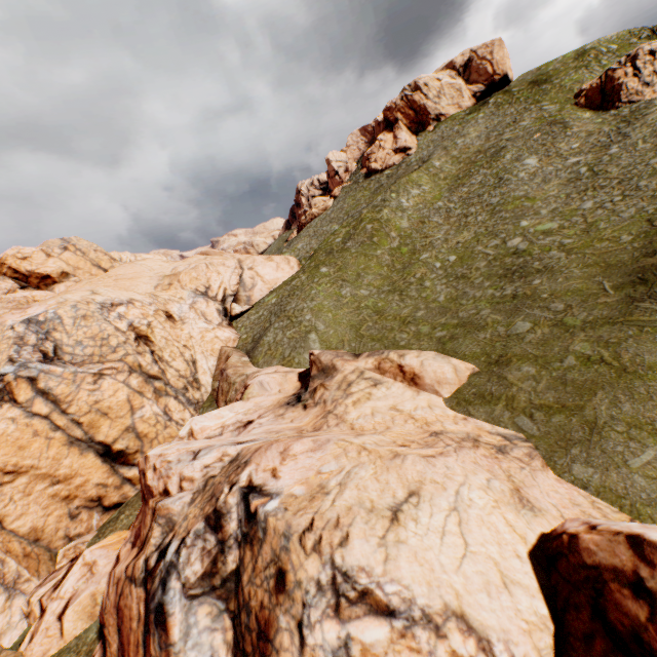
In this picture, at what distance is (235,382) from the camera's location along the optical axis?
1111 inches

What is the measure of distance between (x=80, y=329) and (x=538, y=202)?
42578mm

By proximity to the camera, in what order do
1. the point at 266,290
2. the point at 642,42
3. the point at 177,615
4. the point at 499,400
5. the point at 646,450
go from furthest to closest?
the point at 642,42
the point at 266,290
the point at 499,400
the point at 646,450
the point at 177,615

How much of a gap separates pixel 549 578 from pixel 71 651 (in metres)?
20.7

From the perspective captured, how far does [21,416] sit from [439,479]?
2566 centimetres

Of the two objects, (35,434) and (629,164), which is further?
(629,164)

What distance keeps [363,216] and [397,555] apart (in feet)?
145

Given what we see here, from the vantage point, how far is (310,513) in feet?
29.0

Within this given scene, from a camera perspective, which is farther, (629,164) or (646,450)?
(629,164)

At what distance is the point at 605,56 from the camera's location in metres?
53.9

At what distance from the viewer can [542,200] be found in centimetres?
3275

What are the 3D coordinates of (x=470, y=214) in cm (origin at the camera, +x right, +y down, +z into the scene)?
(1657, -1334, 3828)

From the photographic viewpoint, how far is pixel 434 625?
7.07m

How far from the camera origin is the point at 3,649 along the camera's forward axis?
16.1 m

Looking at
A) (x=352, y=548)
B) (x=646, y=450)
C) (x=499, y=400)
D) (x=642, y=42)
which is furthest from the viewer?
(x=642, y=42)

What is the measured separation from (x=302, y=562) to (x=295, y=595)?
2.30 feet

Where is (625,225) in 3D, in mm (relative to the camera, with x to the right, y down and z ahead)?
(20992, -7287, 23203)

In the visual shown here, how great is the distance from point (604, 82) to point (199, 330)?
6047 centimetres

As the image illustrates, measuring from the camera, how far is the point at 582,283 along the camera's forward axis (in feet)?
67.3

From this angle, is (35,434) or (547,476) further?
(35,434)

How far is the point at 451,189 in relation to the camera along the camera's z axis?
148 ft

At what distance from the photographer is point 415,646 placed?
6961 mm

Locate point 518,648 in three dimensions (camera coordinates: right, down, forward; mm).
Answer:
(3970, 6666, 6848)
